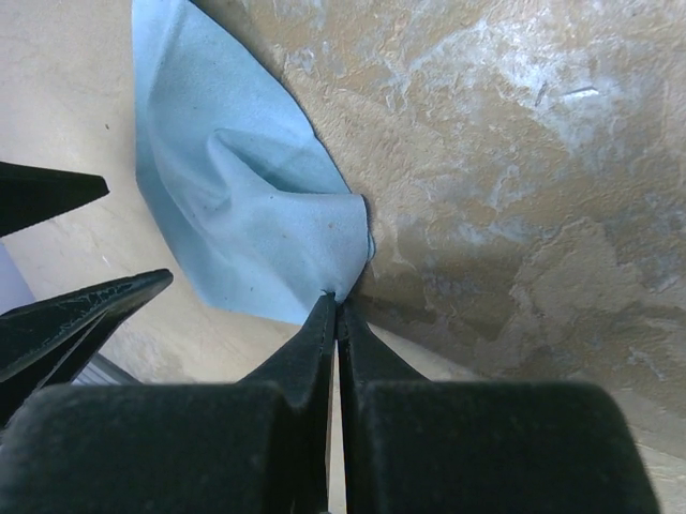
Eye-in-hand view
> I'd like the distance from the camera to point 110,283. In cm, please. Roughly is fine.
16 cm
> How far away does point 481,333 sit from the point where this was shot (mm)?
122 mm
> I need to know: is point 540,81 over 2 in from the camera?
Yes
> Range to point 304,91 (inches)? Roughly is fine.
5 in
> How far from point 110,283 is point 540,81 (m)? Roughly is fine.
0.16 m
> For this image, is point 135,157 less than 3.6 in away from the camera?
No
